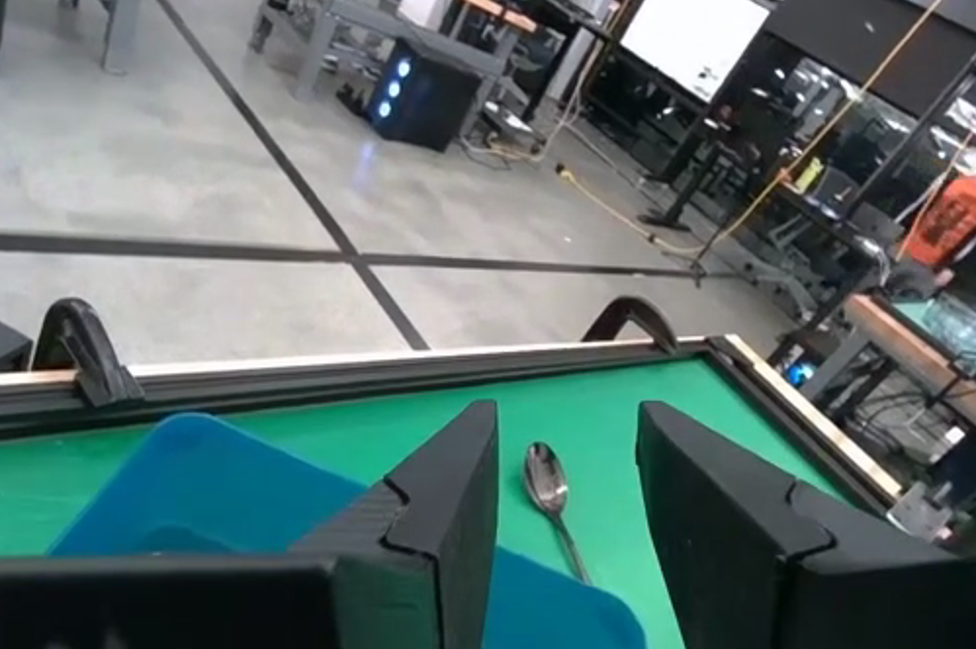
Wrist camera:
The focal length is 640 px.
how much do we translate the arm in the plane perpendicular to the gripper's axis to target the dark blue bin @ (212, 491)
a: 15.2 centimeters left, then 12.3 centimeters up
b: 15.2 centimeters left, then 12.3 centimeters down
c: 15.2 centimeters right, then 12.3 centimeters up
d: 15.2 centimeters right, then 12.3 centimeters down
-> b: 15.2 centimeters left, then 12.3 centimeters down
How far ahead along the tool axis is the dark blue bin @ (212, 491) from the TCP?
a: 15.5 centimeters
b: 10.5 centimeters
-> a: 15.5 centimeters
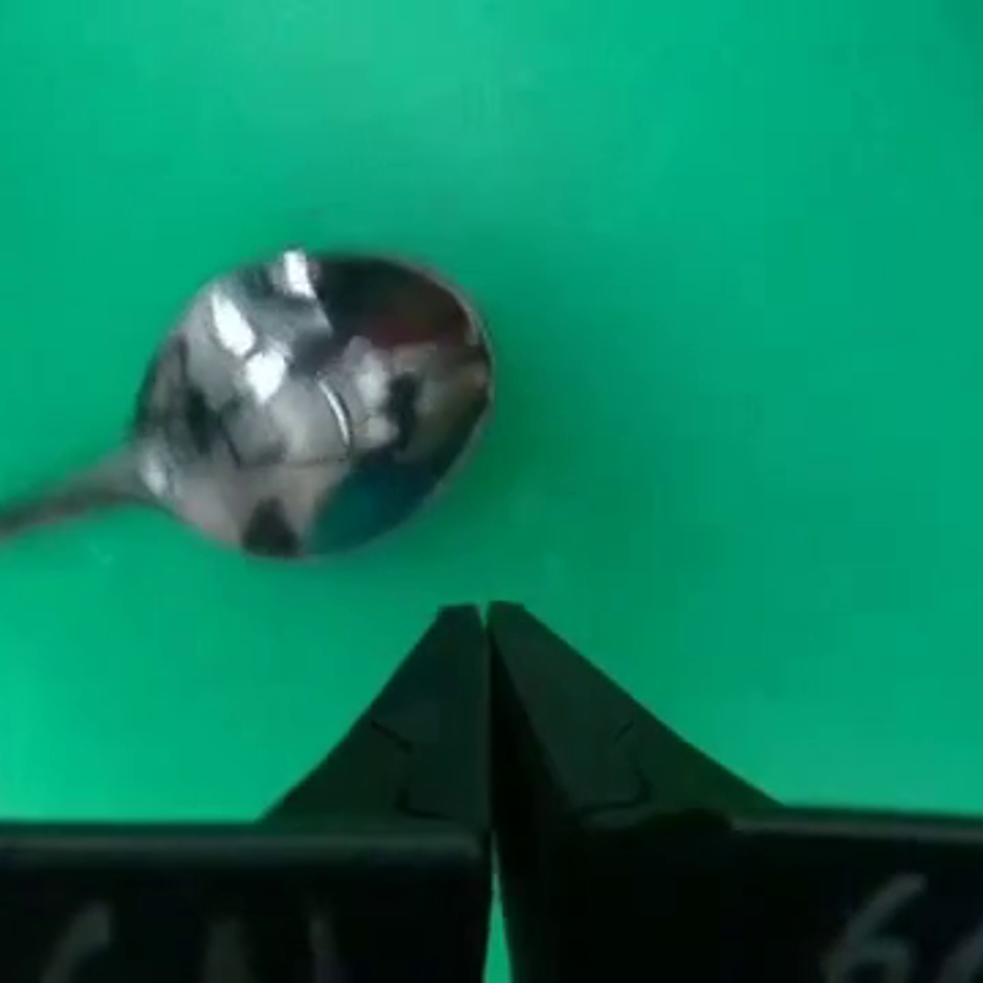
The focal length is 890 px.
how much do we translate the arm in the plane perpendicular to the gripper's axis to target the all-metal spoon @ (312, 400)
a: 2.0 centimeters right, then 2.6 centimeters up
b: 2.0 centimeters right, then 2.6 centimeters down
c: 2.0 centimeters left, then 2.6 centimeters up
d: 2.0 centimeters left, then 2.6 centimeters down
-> c: 2.0 centimeters left, then 2.6 centimeters up
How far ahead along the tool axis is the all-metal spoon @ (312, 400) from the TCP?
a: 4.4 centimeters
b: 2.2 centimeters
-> b: 2.2 centimeters
